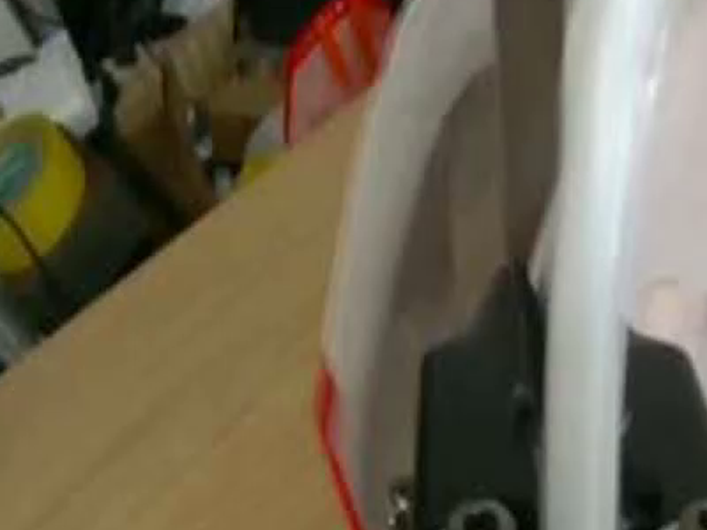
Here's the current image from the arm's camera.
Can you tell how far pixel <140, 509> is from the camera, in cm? 53.3
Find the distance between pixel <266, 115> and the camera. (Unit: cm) 163.2
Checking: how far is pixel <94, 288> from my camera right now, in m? 0.894
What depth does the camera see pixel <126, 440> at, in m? 0.567
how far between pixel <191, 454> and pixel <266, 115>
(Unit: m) 1.132
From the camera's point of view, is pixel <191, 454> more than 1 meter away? nope
